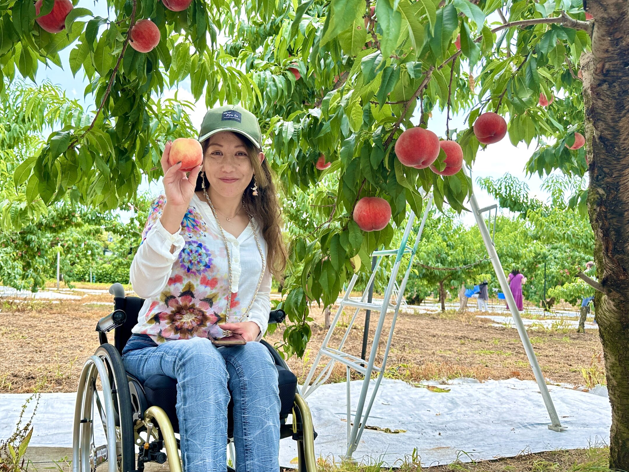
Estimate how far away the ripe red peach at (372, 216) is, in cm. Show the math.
Opposite edges: (353, 214), (391, 214)
Real size: about 11.0 cm
Size in the image = 391 - 353 = 38 px
Focal length: about 560 px
Distance = focal length * real size / size in the image = 560 * 11.0 / 38 = 162.1 cm
